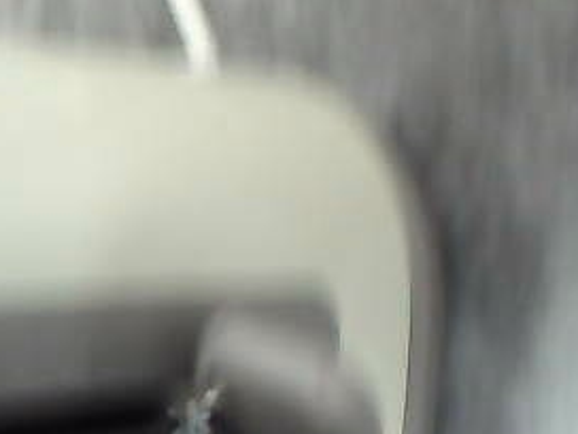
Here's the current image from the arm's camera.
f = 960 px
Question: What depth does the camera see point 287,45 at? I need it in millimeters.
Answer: 225 mm.

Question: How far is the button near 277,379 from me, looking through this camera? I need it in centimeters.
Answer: 14.7 cm.

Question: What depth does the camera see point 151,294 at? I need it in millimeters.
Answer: 135 mm.

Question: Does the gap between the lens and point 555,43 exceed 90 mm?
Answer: Yes.

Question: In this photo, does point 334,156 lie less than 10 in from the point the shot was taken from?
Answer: Yes.

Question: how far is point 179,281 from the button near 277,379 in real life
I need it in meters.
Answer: 0.023 m.

